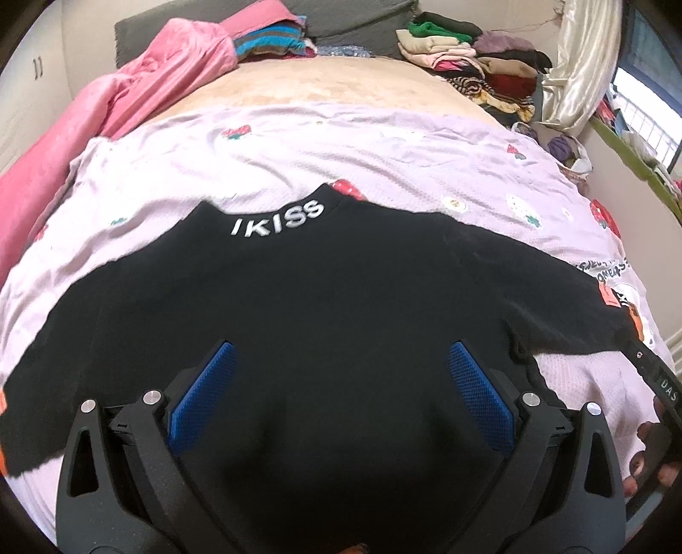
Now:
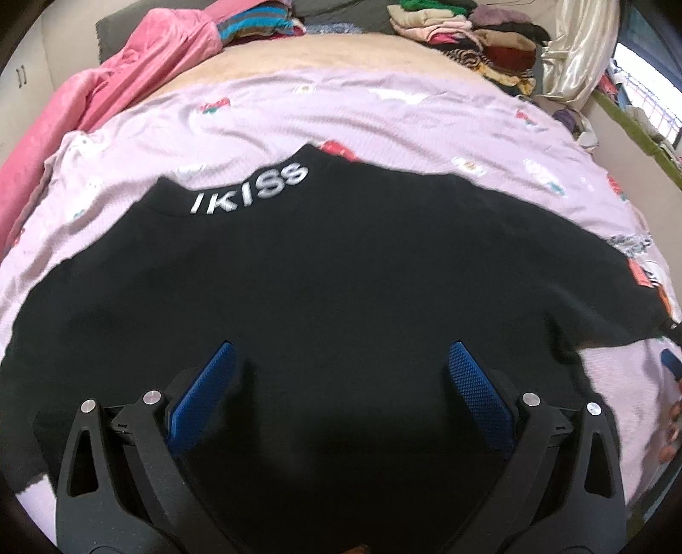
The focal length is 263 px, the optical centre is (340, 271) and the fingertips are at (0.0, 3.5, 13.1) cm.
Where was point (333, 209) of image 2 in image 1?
[342, 240]
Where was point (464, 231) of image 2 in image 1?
[442, 259]
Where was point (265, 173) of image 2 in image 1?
[292, 208]
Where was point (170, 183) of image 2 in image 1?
[211, 207]
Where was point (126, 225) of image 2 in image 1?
[172, 237]
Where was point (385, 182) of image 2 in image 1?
[383, 218]
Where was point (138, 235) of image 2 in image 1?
[185, 247]
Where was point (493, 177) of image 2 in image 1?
[474, 213]
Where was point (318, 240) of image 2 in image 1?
[331, 263]
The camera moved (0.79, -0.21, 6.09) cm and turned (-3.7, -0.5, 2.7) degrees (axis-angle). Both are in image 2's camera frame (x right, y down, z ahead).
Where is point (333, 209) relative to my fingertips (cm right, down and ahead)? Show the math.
Match in image 1: (342, 240)
Lens distortion: small
Corrected for the turn = (342, 240) rotated by (3.7, 0.5, -2.7) degrees = (342, 223)
Disparity in y = 223 − 209 = 14 px
Pixels from centre = 223 − 271 = -48 px
Depth = (focal length × move down − pixels from centre × move ahead) ÷ disparity = (263 × (-0.21) − (-48) × 6.09) ÷ 14 = (-55.23 − (-292.32)) ÷ 14 = 237.09 ÷ 14 = 16.9 cm
Right of the camera = (x − centre x) × depth ÷ focal length = (333 − 340) × 16.9 ÷ 263 = -0.4 cm
Down from the camera = (y − centre y) × depth ÷ focal length = (209 − 271) × 16.9 ÷ 263 = -4.0 cm
From the fingertips = (right, down, depth) − fingertips = (-0.4, -4.0, 16.9) − (0.0, 3.5, 13.1) = (-0.4, -7.5, 3.8) cm
If I closed now, would that point be between the fingertips? no
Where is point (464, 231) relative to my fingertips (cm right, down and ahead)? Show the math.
Match in image 1: (442, 259)
Lens distortion: too large to triangulate
Estimated depth ≈ 17.1 cm
Right of the camera ≈ 8.8 cm
Down from the camera ≈ -2.8 cm
From the fingertips = (right, down, depth) − fingertips = (8.8, -2.8, 17.1) − (0.0, 3.5, 13.1) = (8.8, -6.3, 4.0) cm
If I closed now, would that point be between the fingertips? no
